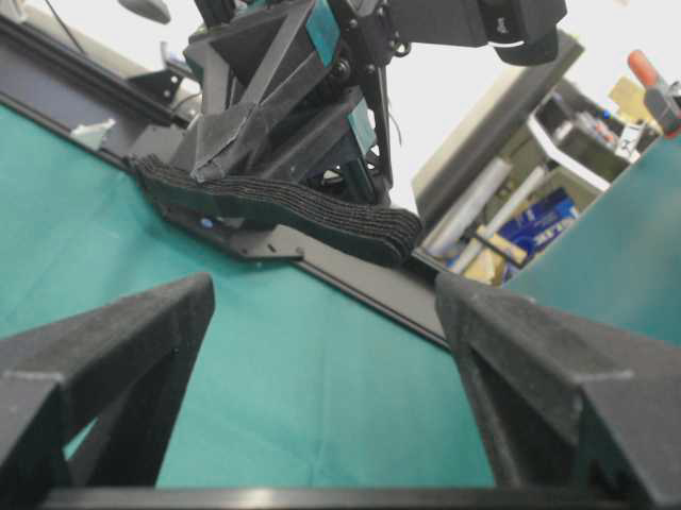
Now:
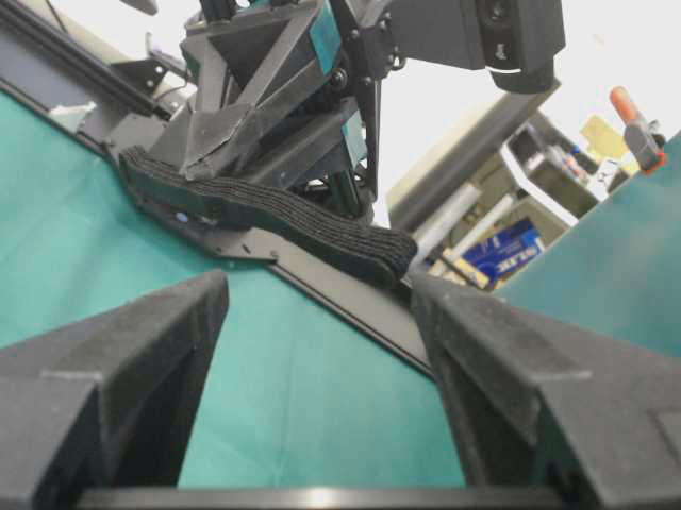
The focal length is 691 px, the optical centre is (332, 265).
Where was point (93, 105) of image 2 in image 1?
[112, 122]
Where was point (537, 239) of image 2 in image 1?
[573, 208]
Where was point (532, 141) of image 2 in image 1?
[559, 110]
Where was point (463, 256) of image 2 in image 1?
[498, 232]
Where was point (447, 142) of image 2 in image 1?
[473, 119]
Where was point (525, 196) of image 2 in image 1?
[556, 166]
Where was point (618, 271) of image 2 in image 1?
[646, 239]
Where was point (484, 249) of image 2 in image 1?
[519, 223]
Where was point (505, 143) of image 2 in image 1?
[532, 115]
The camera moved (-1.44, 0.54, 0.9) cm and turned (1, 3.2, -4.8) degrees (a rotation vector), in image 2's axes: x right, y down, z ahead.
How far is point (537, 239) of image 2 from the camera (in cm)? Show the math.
In image 1: (573, 208)
Lens distortion: small
With the camera's turn undone = (573, 208) rotated by (-1, -3.2, 4.8) degrees = (534, 239)
Shift in x = 534 - 537 = -3 px, too small to triangulate
Estimated depth: about 257.2 cm
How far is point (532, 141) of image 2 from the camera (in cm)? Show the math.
In image 1: (559, 110)
Lens distortion: small
With the camera's turn undone = (559, 110) rotated by (-1, -3.2, 4.8) degrees = (528, 143)
Shift in x = 528 - 532 = -4 px, too small to triangulate
Estimated depth: about 252.6 cm
